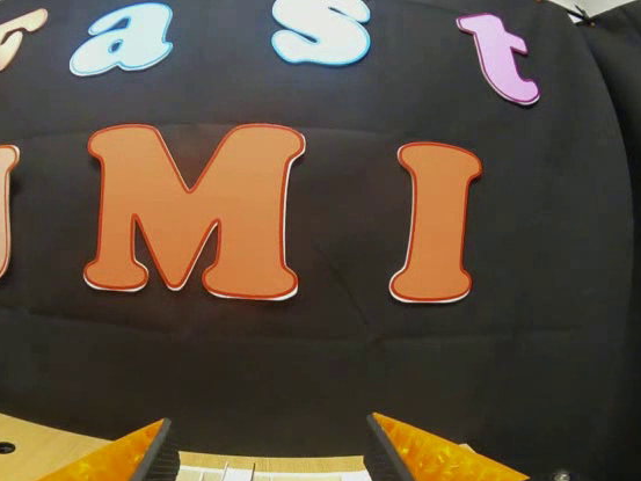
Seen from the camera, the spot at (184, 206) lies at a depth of 21.7 in.
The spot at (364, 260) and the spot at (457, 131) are 12.1 in apart.
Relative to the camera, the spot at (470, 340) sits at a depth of 24.6 in.
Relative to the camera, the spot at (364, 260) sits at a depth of 23.3 in.
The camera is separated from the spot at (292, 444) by 24.0 in.
